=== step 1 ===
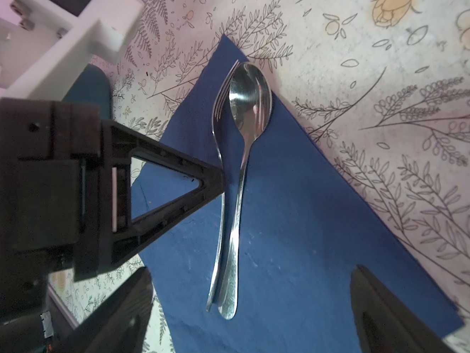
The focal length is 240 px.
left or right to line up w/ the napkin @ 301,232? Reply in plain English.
To center on the napkin @ 301,232, the arm must translate right.
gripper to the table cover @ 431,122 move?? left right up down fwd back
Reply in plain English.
Your fingertips get to the table cover @ 431,122 if you move the hand 8.2 centimetres to the right, 4.8 centimetres up and 3.8 centimetres forward.
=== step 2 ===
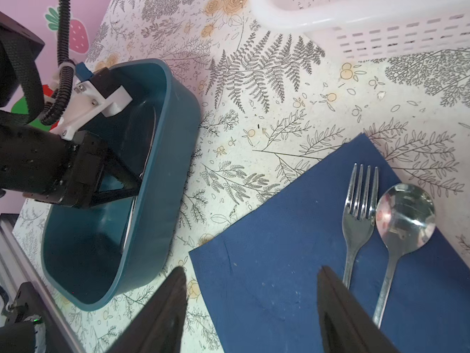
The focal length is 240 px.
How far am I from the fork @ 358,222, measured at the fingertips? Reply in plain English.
The straight-line distance between the gripper tips and the fork @ 358,222 is 12.4 centimetres.
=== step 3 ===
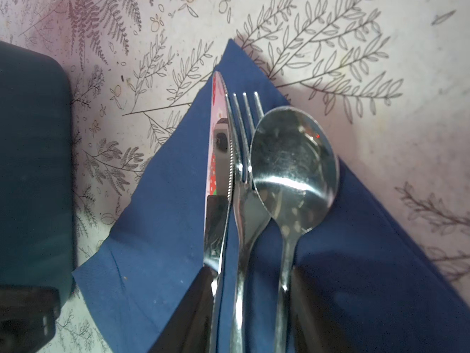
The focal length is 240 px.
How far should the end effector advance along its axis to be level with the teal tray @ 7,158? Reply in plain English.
Only counting the approach direction, the teal tray @ 7,158 is forward of the fingertip plane by 8.8 centimetres.
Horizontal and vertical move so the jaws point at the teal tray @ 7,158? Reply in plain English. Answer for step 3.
To point right at the teal tray @ 7,158, I need to shift 17.3 centimetres to the left and 0.3 centimetres up.
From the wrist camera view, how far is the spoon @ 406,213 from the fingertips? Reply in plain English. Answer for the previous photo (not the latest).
The gap between the jaw tips and the spoon @ 406,213 is about 12.9 centimetres.
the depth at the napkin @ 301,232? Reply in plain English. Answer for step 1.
The range from the camera to the napkin @ 301,232 is 13.8 centimetres.
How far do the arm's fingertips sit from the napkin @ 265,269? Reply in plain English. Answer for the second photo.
Straight-line range from the fingertips to the napkin @ 265,269: 12.9 centimetres.
